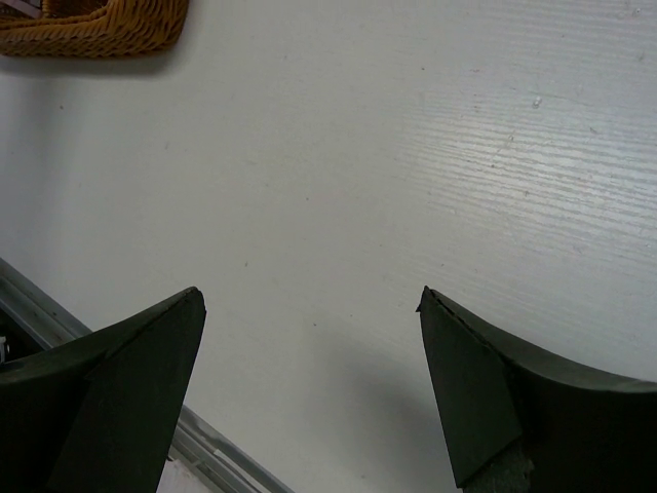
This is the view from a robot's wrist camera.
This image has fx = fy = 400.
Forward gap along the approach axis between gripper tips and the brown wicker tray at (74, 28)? About 0.271 m, forward only.
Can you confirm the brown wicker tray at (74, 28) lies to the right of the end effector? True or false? false
